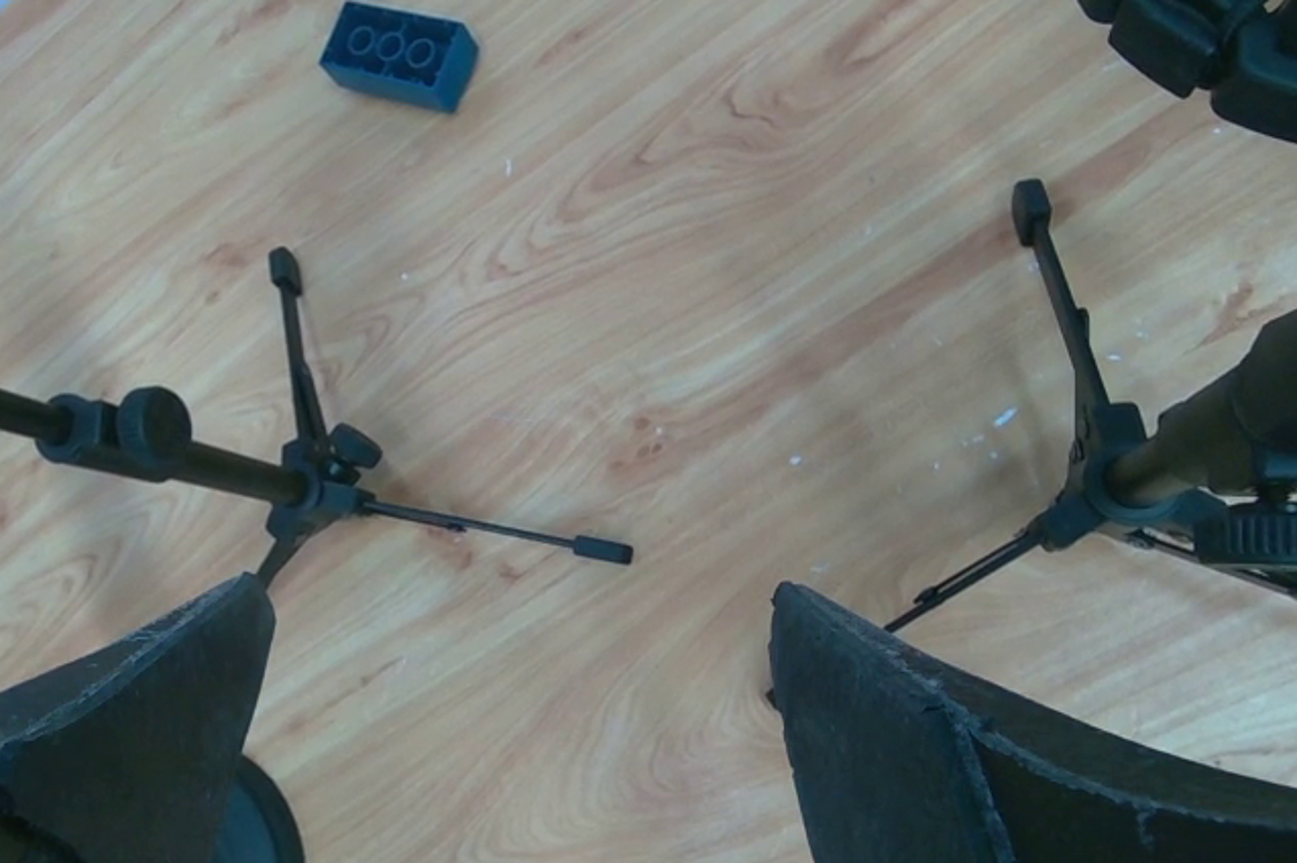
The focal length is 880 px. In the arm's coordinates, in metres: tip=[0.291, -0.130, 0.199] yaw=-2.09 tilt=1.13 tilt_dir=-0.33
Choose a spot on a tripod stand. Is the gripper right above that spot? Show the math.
Tripod stand: at (127, 438)
Going straight down, the gripper lands at: (702, 641)
Offset right in the image ≈ -0.121 m
Offset up in the image ≈ 0.046 m
Image right, in the arm's axes = (cos(yaw), sin(yaw)) = (cos(-2.09), sin(-2.09)) = (-0.496, -0.868)
Image up, in the arm's axes = (-sin(yaw), cos(yaw)) = (0.868, -0.496)
Move = offset right * image right + offset up * image up = -0.121 * (-0.496, -0.868) + 0.046 * (0.868, -0.496) = (0.100, 0.082) m
Goal = tip + move = (0.291, -0.130) + (0.100, 0.082) = (0.391, -0.048) m
Distance to move = sqrt(0.100^2 + 0.082^2) = 0.129 m
Lined up (within 0.02 m)? 0.129 >= 0.02, so no
